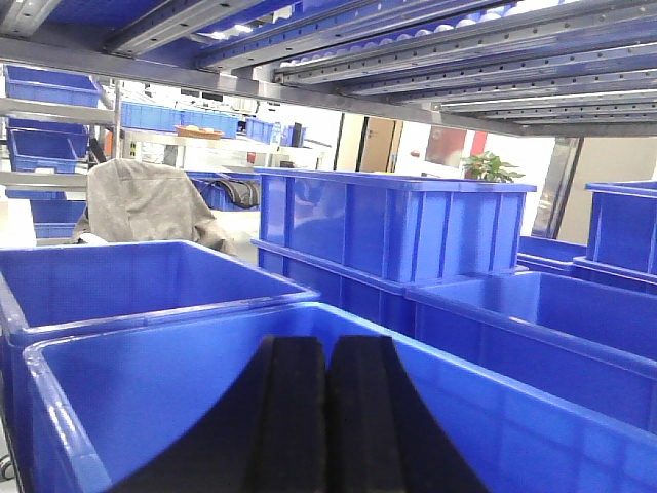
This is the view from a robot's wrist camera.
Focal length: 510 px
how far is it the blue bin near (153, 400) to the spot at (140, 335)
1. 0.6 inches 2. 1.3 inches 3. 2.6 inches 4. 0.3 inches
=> 3.
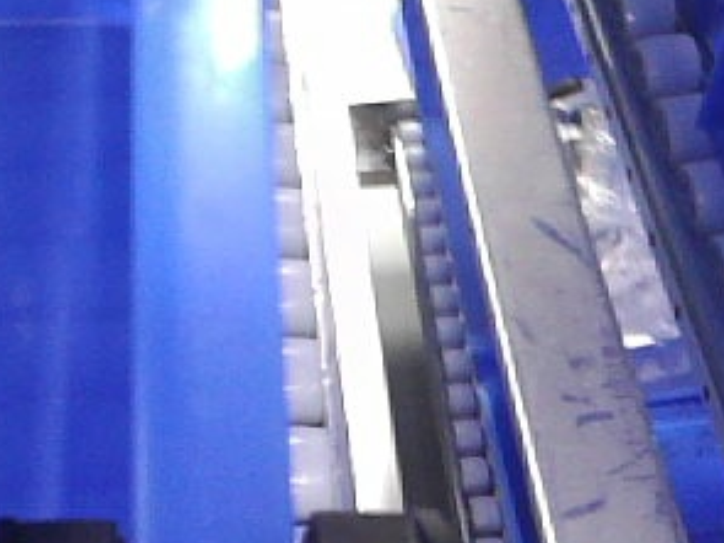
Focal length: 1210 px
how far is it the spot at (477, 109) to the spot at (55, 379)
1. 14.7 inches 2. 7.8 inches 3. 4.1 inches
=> 2.
